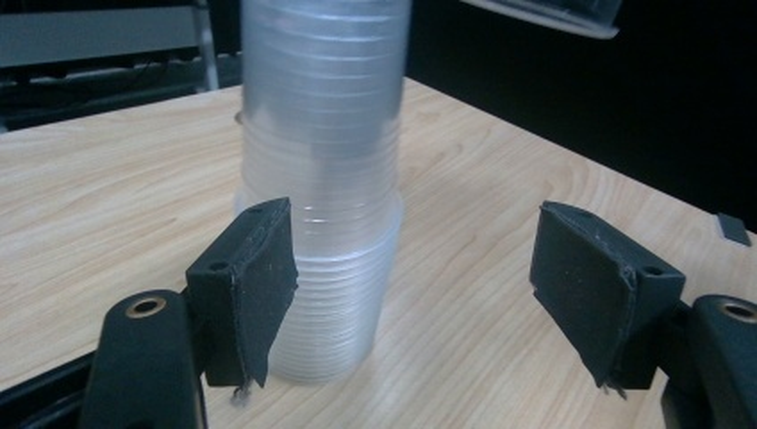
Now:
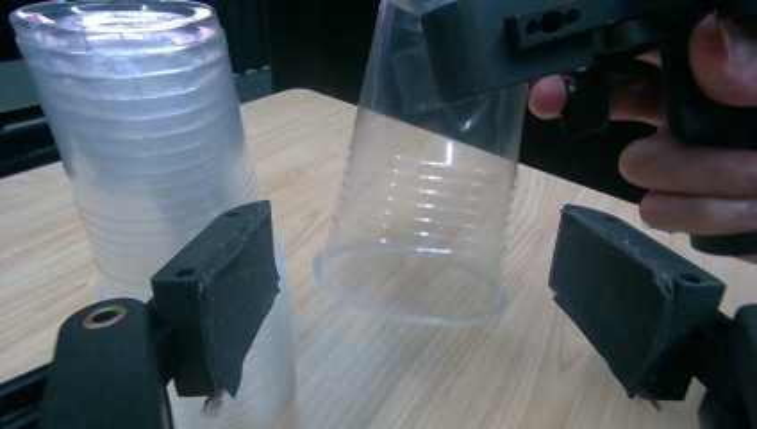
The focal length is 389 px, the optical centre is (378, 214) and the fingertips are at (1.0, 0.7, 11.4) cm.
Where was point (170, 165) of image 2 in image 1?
[334, 108]
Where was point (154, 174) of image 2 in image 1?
[318, 113]
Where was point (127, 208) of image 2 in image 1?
[290, 138]
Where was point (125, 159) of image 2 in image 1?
[301, 96]
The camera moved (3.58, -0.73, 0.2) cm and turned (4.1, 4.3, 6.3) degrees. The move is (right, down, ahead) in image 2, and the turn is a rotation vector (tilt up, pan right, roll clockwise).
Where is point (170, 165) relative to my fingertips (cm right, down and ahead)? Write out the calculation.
Same point in image 1: (334, 108)
Lens distortion: small
Without the rotation = (334, 108) rotated by (-4.1, -4.3, -6.3) degrees = (295, 143)
Parallax in x = 295 - 170 = 125 px
Pixels from centre = 295 - 378 = -83 px
Depth = (focal length * move right - pixels from centre * move ahead) / parallax = (389 * 3.58 - (-83) * 0.2) / 125 = (1392.62 - (-16.6)) / 125 = 1409.22 / 125 = 11.3 cm
Right of the camera = (x - centre x) * depth / focal length = (170 - 378) * 11.3 / 389 = -6.0 cm
Down from the camera = (y - centre y) * depth / focal length = (165 - 214) * 11.3 / 389 = -1.4 cm
Offset = (right, down, depth) - fingertips = (-6.0, -1.4, 11.3) - (1.0, 0.7, 11.4) = (-7.0, -2.1, -0.1) cm
Would the fingertips close on that exact spot? no
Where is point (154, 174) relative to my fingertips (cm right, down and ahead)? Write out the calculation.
Same point in image 1: (318, 113)
Lens distortion: small
Without the rotation = (318, 113) rotated by (-4.1, -4.3, -6.3) degrees = (280, 150)
Parallax in x = 280 - 154 = 126 px
Pixels from centre = 280 - 378 = -98 px
Depth = (focal length * move right - pixels from centre * move ahead) / parallax = (389 * 3.58 - (-98) * 0.2) / 126 = (1392.62 - (-19.6)) / 126 = 1412.22 / 126 = 11.2 cm
Right of the camera = (x - centre x) * depth / focal length = (154 - 378) * 11.2 / 389 = -6.4 cm
Down from the camera = (y - centre y) * depth / focal length = (174 - 214) * 11.2 / 389 = -1.2 cm
Offset = (right, down, depth) - fingertips = (-6.4, -1.2, 11.2) - (1.0, 0.7, 11.4) = (-7.4, -1.9, -0.2) cm
Would the fingertips close on that exact spot? no
